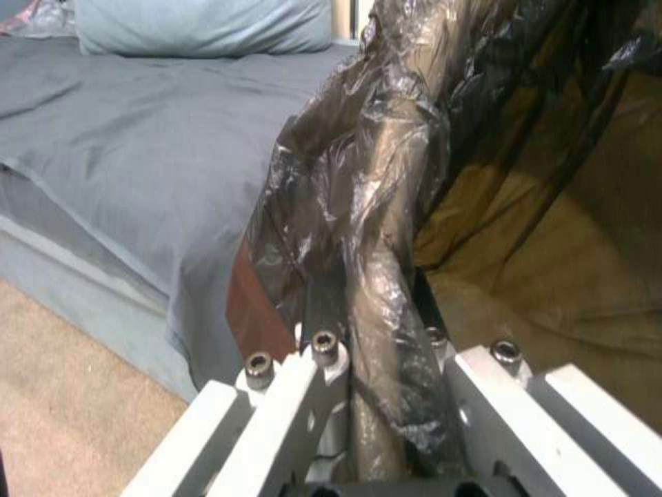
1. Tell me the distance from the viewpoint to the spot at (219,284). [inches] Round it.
14 in
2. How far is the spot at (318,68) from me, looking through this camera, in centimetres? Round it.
78 cm
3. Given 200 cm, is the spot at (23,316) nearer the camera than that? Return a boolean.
true
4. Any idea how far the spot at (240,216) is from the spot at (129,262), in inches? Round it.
5 in
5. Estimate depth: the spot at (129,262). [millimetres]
378 mm
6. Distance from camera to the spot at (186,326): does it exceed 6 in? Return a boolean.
true
